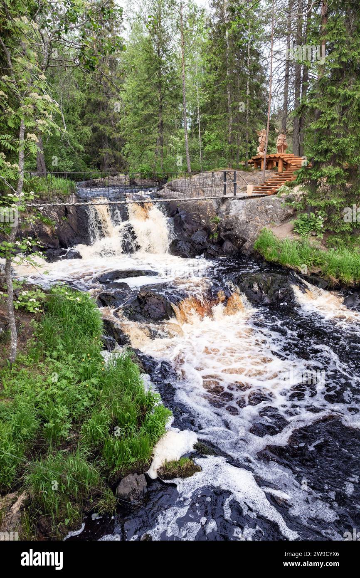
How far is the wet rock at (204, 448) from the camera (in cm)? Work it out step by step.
Endpoints: (194, 444), (215, 455)
Actual size ≈ 38.0 cm
Apparent size = √((215 - 194)² + (455 - 444)²) = 24 px
Focal length ≈ 300 px
Distance from the camera = focal length × actual size / apparent size = 300 × 38.0 / 24 = 475.0 cm
